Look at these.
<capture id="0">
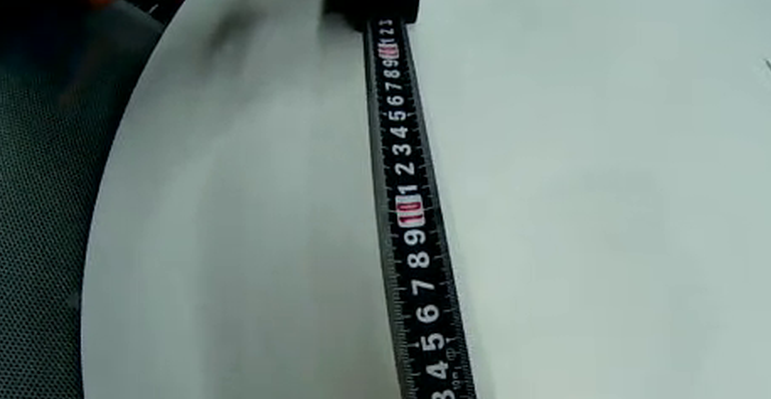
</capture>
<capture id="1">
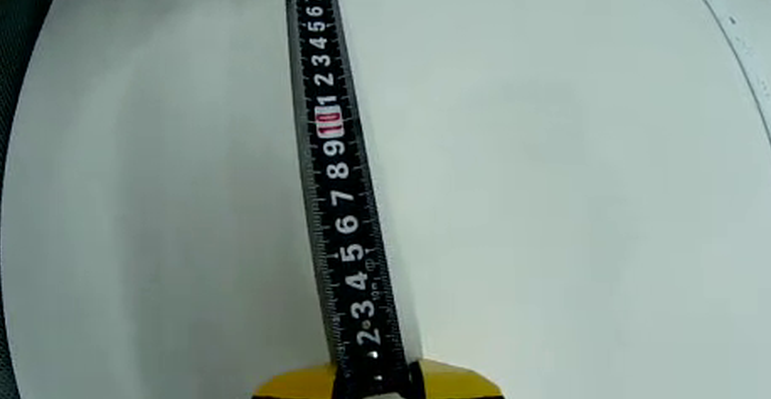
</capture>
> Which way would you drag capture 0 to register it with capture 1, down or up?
up
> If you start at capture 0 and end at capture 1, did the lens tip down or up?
down
